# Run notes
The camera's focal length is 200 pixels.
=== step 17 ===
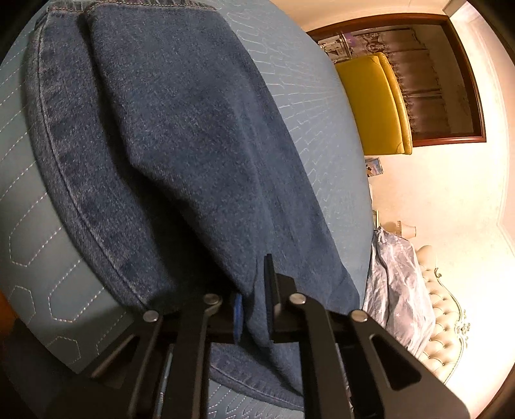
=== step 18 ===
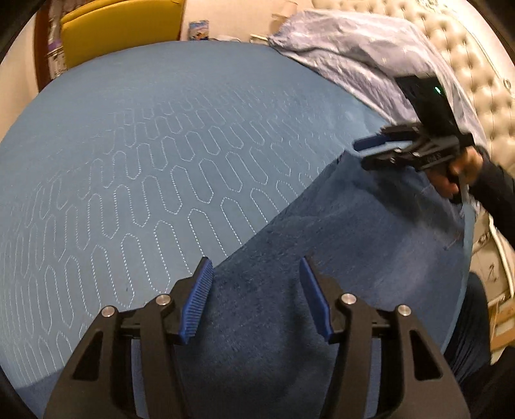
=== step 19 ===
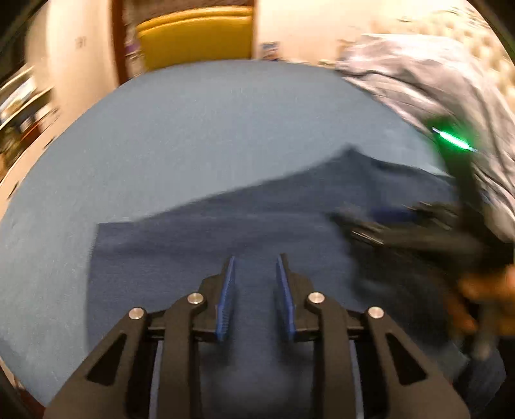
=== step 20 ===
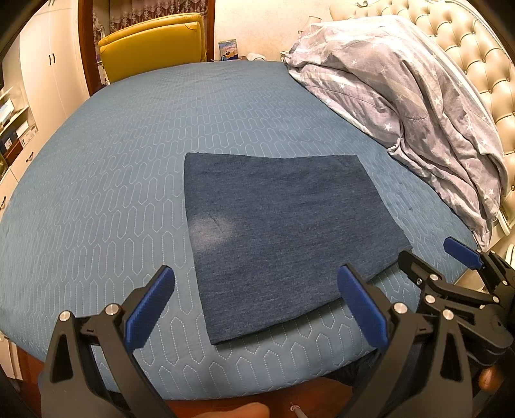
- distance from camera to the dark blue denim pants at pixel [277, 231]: 0.258 m
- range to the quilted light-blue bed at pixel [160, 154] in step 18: 0.289 m
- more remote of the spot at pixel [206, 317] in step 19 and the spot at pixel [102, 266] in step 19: the spot at pixel [102, 266] in step 19
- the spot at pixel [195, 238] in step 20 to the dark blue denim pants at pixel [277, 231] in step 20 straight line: 0.104 m
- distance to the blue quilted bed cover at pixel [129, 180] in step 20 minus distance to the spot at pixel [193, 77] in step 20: -0.489 m
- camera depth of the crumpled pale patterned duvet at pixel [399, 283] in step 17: 0.980 m
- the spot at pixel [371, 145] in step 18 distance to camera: 0.255 m
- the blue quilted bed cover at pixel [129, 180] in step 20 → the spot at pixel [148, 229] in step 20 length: 0.146 m
